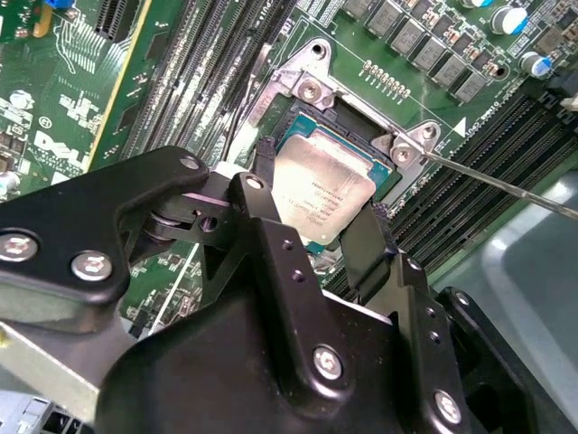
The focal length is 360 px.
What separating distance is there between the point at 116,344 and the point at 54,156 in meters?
0.135

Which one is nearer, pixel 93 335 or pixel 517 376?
pixel 93 335

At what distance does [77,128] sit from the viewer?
0.506ft

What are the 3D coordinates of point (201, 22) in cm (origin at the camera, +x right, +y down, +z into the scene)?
(-3.1, -6.9, 12.7)

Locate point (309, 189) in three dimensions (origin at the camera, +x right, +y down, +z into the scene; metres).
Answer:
(0.009, -0.011, 0.146)

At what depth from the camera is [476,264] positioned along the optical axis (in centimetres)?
17.5

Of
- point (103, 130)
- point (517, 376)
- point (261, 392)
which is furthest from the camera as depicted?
point (103, 130)

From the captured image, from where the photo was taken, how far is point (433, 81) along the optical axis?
5.38 inches

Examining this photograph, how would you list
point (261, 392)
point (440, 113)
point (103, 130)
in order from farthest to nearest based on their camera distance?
point (440, 113), point (103, 130), point (261, 392)

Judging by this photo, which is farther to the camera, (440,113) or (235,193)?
(440,113)

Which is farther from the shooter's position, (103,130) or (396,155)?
(396,155)

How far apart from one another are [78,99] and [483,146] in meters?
0.168

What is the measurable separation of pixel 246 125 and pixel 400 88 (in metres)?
0.063

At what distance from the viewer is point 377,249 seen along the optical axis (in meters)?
0.130

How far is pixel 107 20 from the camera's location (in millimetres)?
122

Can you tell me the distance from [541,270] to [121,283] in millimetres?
160

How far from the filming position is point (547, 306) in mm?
138

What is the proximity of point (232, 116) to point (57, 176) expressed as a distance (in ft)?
0.301

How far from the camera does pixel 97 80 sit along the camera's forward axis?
0.467 feet

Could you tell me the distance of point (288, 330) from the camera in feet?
0.210

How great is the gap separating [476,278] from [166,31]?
170 millimetres

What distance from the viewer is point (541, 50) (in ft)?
0.421

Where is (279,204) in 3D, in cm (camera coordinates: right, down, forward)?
(-0.3, -0.4, 15.0)
